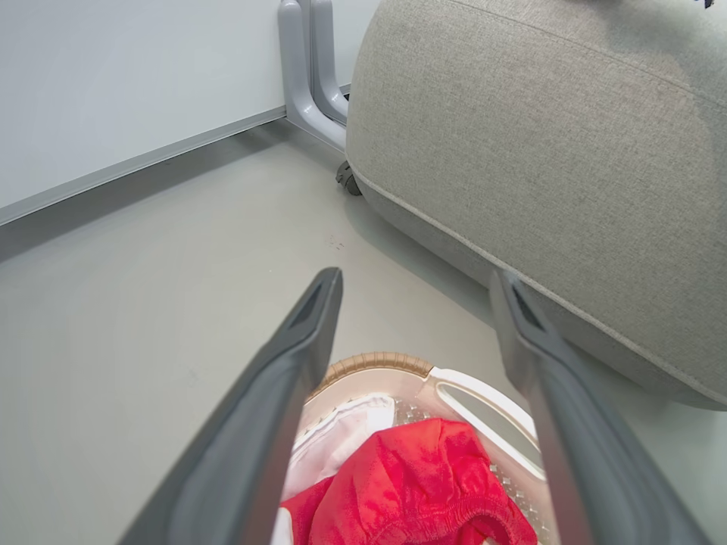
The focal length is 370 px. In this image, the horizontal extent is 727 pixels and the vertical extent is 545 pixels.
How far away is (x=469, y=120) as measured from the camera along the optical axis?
12.66 inches

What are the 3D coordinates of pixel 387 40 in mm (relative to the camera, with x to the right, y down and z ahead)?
(24, -230, 354)

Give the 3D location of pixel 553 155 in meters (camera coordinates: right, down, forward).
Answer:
(0.158, -0.098, 0.288)

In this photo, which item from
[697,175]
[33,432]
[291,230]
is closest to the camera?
[697,175]

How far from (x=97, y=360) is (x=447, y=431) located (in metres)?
0.364

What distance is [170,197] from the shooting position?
1.865ft

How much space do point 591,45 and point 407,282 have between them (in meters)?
0.332

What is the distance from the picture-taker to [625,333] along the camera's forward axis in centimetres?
32.8

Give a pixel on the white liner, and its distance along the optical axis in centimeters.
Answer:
(341, 435), 29.1 centimeters

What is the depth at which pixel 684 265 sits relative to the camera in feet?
0.857

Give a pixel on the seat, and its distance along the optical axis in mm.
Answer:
(602, 189), 275 mm

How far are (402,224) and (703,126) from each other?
0.314m

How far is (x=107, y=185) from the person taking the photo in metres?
0.574

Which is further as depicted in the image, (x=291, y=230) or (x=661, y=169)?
(x=291, y=230)

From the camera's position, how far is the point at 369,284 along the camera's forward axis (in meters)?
0.496

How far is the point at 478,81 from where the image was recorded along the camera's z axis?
30.4cm

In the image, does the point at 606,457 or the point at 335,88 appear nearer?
the point at 606,457

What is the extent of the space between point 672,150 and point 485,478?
271 millimetres

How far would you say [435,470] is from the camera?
0.809 ft
